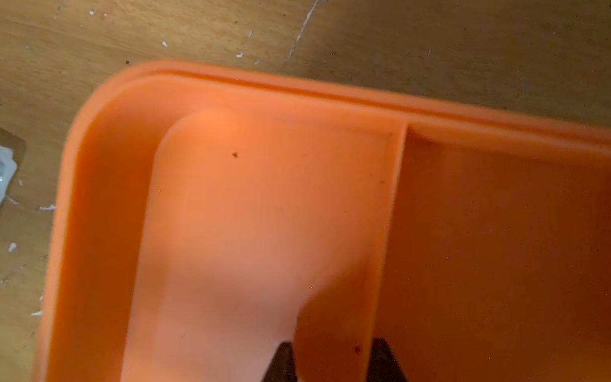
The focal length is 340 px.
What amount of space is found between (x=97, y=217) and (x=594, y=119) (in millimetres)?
237

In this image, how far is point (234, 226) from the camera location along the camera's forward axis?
106 mm

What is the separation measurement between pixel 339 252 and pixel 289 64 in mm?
139

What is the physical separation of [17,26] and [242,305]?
0.255 m

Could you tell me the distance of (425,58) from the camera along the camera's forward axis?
0.623ft

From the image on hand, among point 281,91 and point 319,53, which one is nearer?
point 281,91

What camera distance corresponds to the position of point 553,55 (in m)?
0.178

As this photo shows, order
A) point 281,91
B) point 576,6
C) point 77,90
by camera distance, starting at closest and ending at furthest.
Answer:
point 281,91
point 576,6
point 77,90

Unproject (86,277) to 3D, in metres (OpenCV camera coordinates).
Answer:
(-0.059, 0.022, 0.097)

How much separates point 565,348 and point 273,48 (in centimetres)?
19.1

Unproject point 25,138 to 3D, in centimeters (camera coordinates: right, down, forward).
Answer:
(-18.7, -3.4, 23.5)

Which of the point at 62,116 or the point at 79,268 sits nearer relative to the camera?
the point at 79,268

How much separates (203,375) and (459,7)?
8.22 inches

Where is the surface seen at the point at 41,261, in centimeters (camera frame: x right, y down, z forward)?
(-17.5, 4.3, 23.7)

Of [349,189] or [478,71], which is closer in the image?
[349,189]

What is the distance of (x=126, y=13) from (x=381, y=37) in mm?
166

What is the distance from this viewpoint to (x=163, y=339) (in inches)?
4.43

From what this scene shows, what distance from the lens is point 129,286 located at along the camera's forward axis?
11.2 cm

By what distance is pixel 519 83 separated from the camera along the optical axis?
182 mm

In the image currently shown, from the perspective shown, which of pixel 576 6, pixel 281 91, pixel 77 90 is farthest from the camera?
pixel 77 90

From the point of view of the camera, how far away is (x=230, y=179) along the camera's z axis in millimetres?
105

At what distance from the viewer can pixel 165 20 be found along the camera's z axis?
0.707ft

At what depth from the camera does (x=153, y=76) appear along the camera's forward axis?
8.2 cm
